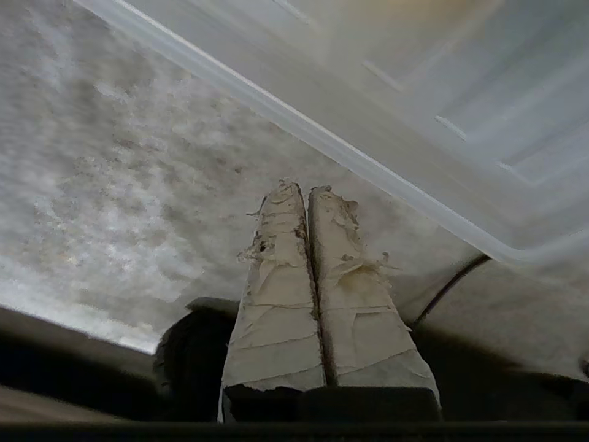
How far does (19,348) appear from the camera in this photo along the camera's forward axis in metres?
0.841

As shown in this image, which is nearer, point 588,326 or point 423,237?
point 423,237

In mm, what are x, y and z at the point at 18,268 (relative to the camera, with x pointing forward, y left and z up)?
(497, 365, -63)

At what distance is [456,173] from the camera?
0.279 metres

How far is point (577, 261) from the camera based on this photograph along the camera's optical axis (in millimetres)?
338

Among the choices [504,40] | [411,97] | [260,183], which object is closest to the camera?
[504,40]

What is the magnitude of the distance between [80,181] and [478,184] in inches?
12.45

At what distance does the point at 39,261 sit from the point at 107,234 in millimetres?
148

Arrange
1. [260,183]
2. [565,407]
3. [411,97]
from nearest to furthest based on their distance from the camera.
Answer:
[411,97]
[260,183]
[565,407]

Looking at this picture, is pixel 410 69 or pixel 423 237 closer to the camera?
pixel 410 69

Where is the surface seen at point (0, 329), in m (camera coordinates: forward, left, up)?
(0.749, 0.587, -0.217)

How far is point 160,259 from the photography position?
421 millimetres

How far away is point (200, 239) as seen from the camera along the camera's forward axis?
378mm

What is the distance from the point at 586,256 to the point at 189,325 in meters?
0.429

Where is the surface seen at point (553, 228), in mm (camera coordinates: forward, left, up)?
(310, -195, -5)

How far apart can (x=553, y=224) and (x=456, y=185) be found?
8.7cm

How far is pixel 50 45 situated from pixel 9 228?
27.2 cm

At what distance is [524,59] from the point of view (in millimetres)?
210

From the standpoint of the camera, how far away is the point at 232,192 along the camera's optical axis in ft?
1.037

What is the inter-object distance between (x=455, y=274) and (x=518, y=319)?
0.113 meters

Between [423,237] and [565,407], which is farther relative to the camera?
[565,407]

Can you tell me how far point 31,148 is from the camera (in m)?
0.304

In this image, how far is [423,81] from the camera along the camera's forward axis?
0.226m
